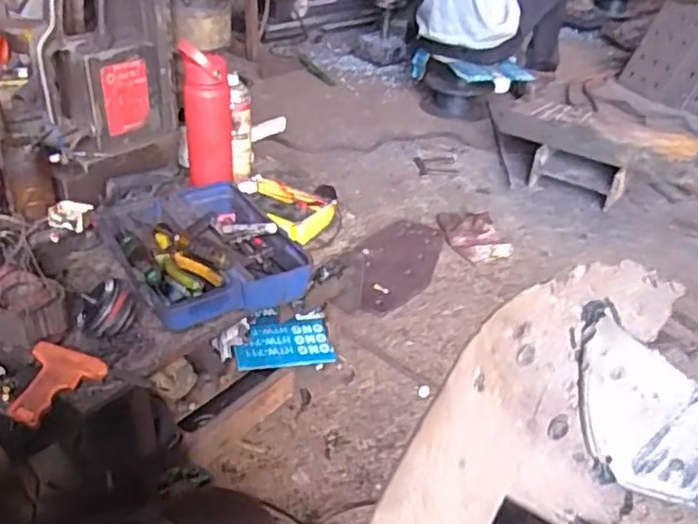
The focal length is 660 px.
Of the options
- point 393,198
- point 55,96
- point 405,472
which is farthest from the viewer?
point 393,198

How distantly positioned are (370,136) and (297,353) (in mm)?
1243

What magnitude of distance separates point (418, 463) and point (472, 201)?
1776 millimetres

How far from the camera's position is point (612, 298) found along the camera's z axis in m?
0.321

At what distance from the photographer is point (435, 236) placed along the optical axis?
170.8 centimetres

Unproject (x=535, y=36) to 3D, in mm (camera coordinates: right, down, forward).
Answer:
(688, -819, 2549)

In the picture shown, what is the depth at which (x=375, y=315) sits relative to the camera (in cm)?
145.0

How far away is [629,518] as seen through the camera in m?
0.310

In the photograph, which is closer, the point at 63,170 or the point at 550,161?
the point at 63,170

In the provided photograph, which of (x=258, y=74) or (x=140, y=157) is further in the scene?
(x=258, y=74)

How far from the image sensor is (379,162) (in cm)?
211.0

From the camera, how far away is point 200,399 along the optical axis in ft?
3.487

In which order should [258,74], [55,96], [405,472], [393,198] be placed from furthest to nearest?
[258,74]
[393,198]
[55,96]
[405,472]

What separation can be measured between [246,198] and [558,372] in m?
0.835

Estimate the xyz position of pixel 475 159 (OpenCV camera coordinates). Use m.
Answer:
(0.408, -0.323, 2.190)

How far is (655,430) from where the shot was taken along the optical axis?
1.050 feet

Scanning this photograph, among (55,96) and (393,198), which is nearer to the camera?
(55,96)

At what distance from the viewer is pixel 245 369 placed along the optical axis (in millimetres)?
1139

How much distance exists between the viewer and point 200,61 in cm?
106.1

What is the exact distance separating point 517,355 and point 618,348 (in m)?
0.053

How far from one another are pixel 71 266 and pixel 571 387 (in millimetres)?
876

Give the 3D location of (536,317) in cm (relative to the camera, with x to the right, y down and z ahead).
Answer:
(8.9, 2.7, 31.2)

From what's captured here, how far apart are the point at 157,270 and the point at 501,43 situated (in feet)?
5.891
